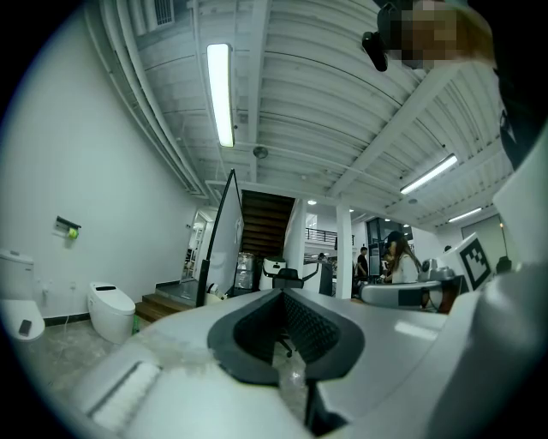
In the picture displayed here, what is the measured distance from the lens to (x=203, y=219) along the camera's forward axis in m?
3.78

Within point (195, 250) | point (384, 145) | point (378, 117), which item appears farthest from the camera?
point (195, 250)

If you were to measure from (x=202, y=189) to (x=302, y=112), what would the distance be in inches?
94.34

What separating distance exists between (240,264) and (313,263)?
162.7 centimetres

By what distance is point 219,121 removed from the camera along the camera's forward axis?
1134mm

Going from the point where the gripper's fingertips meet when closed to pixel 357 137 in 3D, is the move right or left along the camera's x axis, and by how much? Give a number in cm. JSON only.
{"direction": "right", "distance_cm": 111.1}

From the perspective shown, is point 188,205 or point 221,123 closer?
point 221,123

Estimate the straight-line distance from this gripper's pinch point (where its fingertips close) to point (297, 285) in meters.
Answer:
1.98

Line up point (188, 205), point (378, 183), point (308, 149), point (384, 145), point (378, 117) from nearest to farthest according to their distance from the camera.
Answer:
1. point (378, 117)
2. point (384, 145)
3. point (308, 149)
4. point (378, 183)
5. point (188, 205)

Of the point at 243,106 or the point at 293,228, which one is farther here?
the point at 293,228

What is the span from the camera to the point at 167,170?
1892 millimetres

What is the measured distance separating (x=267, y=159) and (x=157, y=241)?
250.2cm

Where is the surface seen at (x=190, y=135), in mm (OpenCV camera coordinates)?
(-1365, -1371, 1647)

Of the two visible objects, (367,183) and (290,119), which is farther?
(367,183)

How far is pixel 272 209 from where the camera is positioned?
10.598 ft

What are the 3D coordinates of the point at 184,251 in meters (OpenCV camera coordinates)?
(-2.341, 0.798, 2.901)

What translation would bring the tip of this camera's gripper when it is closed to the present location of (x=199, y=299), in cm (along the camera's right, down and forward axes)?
(-35.8, 31.3, 38.7)

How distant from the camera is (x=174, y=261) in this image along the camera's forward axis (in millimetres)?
2451

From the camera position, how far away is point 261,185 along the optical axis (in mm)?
2449

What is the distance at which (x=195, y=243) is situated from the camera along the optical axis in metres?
3.78

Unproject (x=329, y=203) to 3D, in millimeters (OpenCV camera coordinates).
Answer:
(1200, -382, 2742)

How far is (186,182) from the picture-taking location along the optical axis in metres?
2.39

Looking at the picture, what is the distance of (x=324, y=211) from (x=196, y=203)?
3.83m

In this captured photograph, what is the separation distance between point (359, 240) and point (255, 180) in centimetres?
469.9

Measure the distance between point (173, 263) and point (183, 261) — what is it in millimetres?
450

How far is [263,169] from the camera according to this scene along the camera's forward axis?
232.6 cm

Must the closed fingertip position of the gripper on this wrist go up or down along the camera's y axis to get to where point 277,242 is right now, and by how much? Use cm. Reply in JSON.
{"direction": "down", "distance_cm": 55.2}
